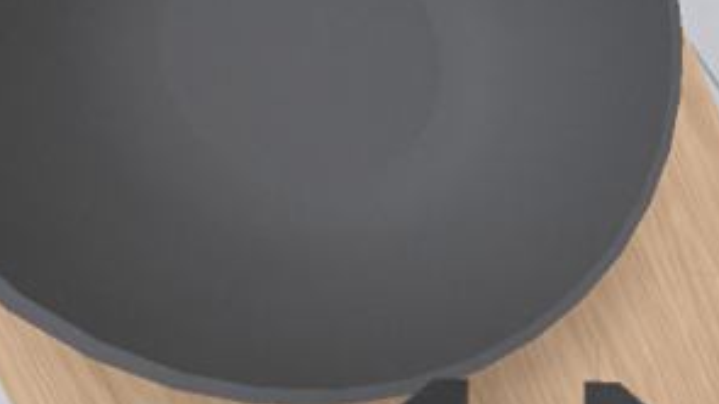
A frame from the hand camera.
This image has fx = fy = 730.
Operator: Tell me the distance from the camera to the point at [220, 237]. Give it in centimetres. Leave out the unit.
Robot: 17.3
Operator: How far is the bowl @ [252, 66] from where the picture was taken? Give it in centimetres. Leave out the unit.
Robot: 18.5
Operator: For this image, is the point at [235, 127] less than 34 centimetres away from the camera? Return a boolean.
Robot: true
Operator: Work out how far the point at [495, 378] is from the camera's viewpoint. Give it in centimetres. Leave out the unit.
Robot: 19.1
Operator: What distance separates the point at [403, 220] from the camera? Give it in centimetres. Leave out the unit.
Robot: 18.4
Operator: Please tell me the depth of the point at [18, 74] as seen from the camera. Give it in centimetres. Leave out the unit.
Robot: 16.2
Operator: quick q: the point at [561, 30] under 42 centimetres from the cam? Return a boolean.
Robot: true
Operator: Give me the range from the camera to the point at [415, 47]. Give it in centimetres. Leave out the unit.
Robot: 19.4
